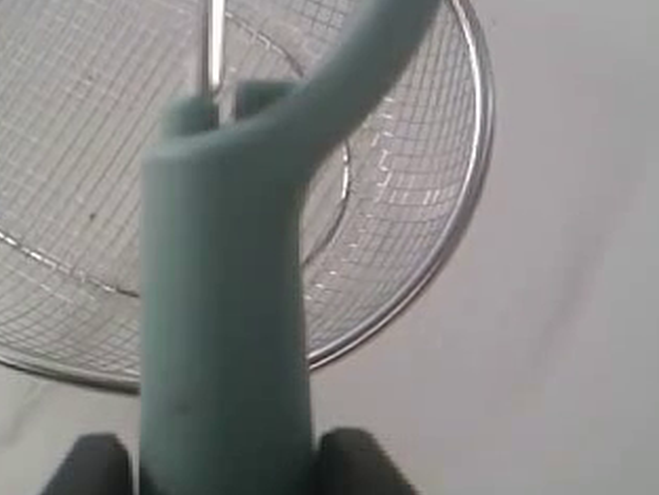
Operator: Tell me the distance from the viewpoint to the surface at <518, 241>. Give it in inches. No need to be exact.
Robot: 15 in.
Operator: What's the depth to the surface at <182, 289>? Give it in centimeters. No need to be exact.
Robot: 12 cm.
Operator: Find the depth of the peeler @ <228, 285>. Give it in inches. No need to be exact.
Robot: 5 in.
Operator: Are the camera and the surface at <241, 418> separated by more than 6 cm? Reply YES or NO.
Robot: YES.
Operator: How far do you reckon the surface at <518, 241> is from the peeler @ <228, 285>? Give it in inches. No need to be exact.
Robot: 11 in.
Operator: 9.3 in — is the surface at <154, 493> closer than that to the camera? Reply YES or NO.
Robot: YES.
